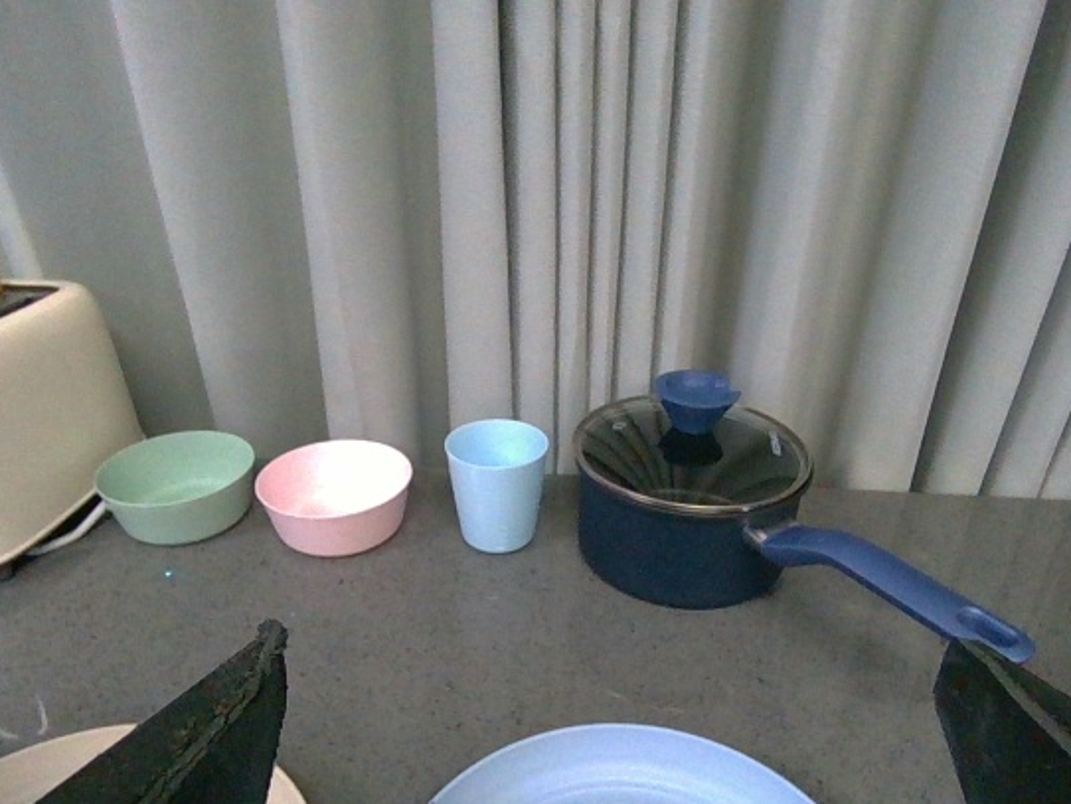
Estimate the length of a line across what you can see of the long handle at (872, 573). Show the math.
True span ≈ 16.3 cm
Edge pixels: (768, 529), (1035, 644)
Apparent span = √((1035 - 768)² + (644 - 529)²) = 291 px
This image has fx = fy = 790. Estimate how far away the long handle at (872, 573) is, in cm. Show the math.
Distance from the camera = focal length × true span / apparent span = 790 × 16.3 / 291 = 44.3 cm
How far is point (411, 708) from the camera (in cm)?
46.4
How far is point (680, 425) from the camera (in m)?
0.55
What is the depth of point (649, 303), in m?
0.61
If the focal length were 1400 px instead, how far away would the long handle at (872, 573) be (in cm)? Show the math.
Distance from the camera = focal length × true span / apparent span = 1400 × 16.3 / 291 = 78.4 cm
